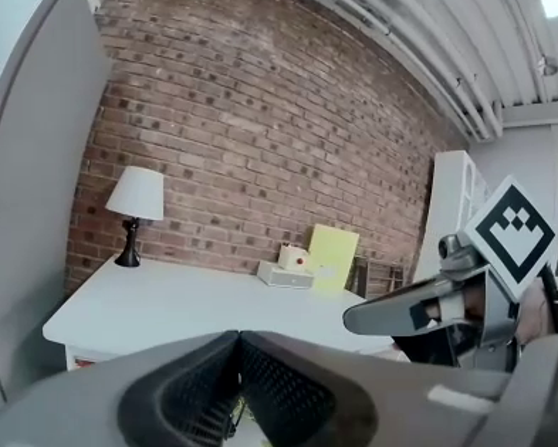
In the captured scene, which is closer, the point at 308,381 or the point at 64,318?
the point at 308,381

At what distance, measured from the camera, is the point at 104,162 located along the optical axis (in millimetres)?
674

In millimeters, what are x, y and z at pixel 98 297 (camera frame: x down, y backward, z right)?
(184, -393, -435)

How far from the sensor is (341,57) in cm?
118.7

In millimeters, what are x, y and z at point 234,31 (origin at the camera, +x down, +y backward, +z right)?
(-979, -866, -179)

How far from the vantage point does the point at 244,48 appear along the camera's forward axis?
90.1 cm

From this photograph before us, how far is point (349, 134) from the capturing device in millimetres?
1247

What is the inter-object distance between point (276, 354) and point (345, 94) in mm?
1474

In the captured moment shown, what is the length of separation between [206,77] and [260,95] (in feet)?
0.891

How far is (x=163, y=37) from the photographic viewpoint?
71.5 centimetres

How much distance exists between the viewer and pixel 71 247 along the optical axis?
2.074ft

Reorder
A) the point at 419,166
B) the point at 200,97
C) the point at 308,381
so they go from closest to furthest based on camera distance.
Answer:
the point at 308,381 < the point at 200,97 < the point at 419,166

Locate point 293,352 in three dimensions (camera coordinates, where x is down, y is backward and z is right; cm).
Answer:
(5.5, -8.4, 0.8)

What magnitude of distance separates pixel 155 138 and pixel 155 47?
0.452 m

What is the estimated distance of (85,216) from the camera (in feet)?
2.151

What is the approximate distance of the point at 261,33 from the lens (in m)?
0.932

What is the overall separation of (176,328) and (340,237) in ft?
2.951

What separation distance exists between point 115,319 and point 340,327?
66.9 cm

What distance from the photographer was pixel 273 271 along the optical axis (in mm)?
931

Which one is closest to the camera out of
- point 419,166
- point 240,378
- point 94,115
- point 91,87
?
point 240,378

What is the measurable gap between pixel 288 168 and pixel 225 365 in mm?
1047

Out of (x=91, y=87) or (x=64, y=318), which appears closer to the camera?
(x=64, y=318)

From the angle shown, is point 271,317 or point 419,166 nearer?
point 271,317
